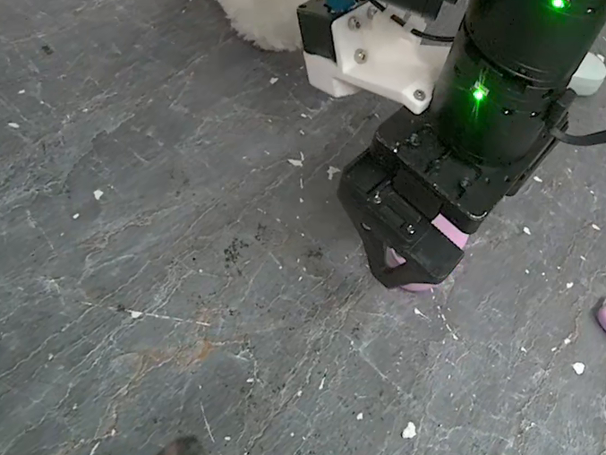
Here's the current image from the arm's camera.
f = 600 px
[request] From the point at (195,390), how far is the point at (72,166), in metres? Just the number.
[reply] 0.154
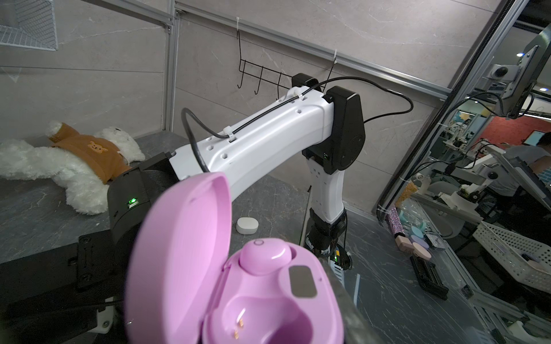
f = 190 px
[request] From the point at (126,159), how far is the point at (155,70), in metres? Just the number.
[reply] 0.393
